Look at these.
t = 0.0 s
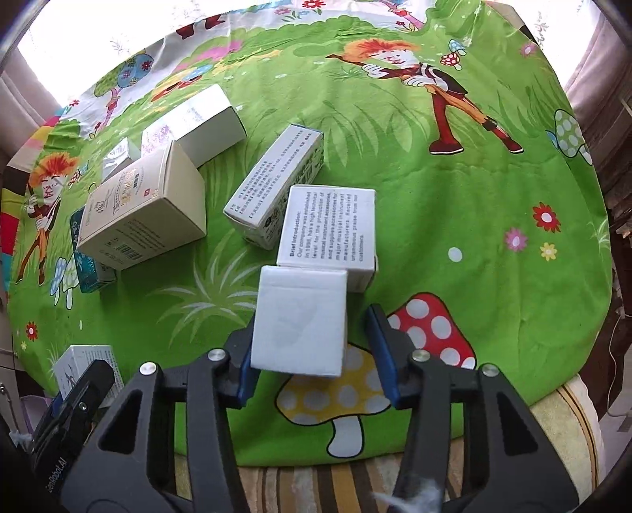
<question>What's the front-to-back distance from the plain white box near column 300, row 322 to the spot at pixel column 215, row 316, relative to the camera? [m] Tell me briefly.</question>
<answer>0.052m, approximately.</answer>
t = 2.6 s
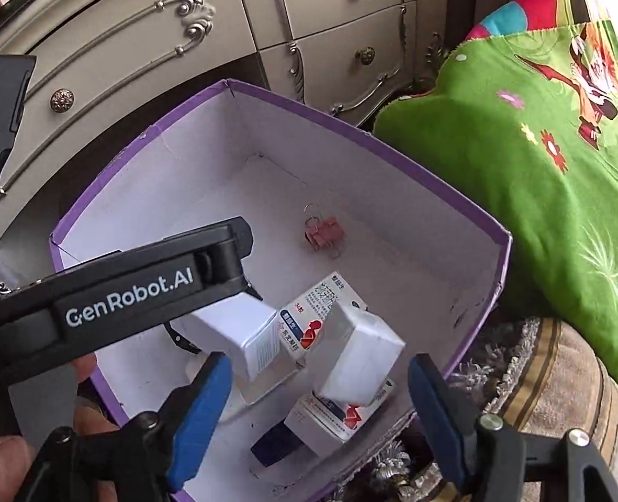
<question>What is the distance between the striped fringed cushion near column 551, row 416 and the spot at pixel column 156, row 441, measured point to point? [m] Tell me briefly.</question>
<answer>~0.148m</answer>
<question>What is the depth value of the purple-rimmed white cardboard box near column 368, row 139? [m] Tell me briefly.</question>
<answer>Roughly 0.216m.</answer>
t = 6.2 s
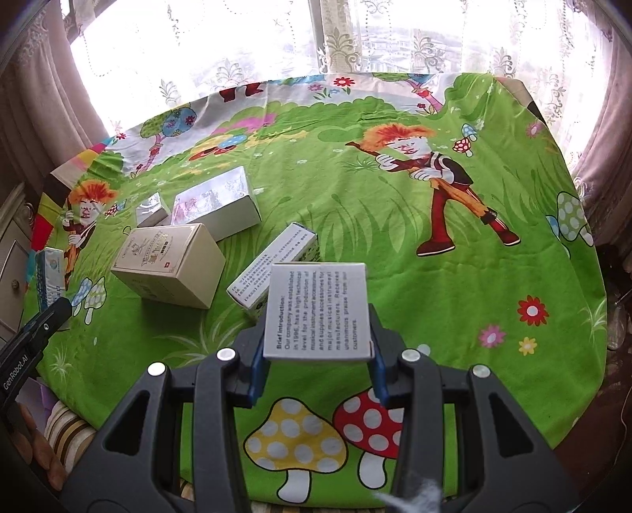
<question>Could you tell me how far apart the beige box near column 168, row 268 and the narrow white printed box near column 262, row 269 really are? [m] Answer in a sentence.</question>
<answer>That's roughly 0.070m.</answer>
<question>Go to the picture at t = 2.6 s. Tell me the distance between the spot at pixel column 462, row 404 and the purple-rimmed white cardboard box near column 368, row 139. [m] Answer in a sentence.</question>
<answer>I'd say 0.186m.</answer>
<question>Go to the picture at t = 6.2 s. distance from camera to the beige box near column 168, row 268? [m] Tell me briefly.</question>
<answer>Around 0.148m.</answer>
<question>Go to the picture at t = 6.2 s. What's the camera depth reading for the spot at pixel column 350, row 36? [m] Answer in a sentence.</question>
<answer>The spot at pixel column 350, row 36 sits about 0.375m away.</answer>
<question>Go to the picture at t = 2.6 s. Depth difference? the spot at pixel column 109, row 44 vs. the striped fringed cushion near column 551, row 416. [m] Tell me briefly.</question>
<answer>0.144m, approximately.</answer>
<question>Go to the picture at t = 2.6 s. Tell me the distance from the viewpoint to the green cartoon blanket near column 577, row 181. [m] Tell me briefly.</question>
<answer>Maybe 0.177m.</answer>
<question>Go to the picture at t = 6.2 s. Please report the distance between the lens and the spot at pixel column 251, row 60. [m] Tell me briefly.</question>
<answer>Estimated at 0.438m.</answer>
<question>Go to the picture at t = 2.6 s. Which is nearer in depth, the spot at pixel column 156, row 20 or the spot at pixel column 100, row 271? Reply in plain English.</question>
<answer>The spot at pixel column 100, row 271, by the look of it.</answer>
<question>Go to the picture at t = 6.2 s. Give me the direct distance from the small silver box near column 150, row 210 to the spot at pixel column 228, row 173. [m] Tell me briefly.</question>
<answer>0.106m</answer>
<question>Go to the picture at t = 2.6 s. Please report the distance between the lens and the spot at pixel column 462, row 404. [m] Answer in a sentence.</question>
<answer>The depth is 0.076m.</answer>
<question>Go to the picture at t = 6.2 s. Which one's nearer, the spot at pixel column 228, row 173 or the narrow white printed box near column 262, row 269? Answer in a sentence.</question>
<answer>The closer one is the narrow white printed box near column 262, row 269.</answer>
